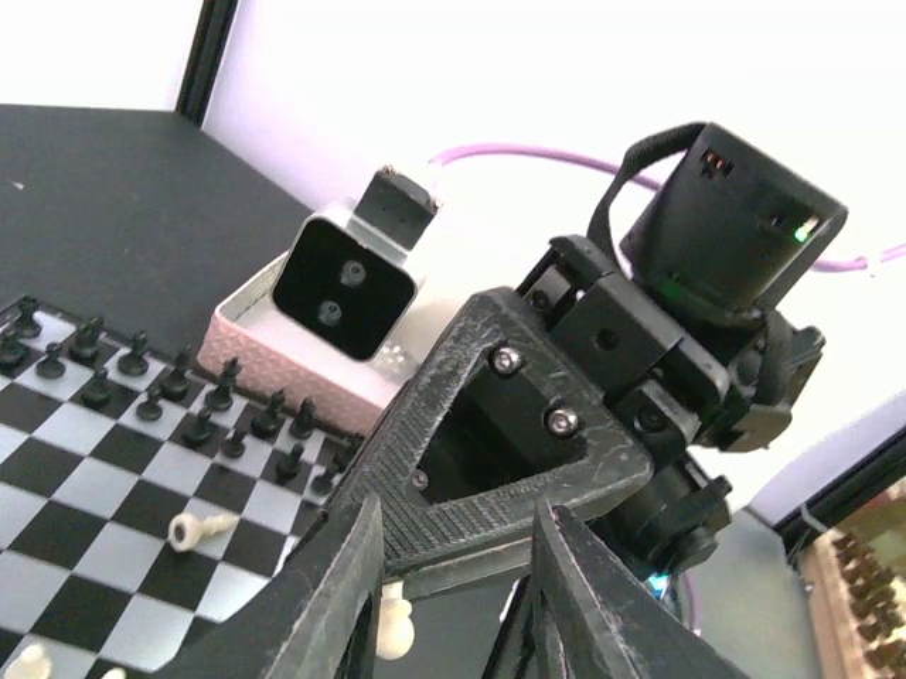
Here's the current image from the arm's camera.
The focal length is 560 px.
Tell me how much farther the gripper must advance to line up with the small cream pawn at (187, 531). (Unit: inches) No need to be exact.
Approx. 6 in
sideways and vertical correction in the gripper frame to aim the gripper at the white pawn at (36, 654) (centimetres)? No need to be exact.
18 cm to the left, then 15 cm down
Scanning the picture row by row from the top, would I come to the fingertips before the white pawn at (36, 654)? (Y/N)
Y
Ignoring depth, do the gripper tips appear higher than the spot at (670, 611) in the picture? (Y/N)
Y
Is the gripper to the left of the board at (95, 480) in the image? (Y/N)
N
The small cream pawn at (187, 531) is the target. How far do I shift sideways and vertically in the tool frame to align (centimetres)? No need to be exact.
15 cm to the left, then 15 cm down
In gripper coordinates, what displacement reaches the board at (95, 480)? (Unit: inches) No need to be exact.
8 in to the left, then 5 in down, then 7 in forward
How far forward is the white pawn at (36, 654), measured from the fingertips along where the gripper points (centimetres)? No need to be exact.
Approx. 8 cm
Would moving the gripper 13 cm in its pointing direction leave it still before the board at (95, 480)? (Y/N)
Y
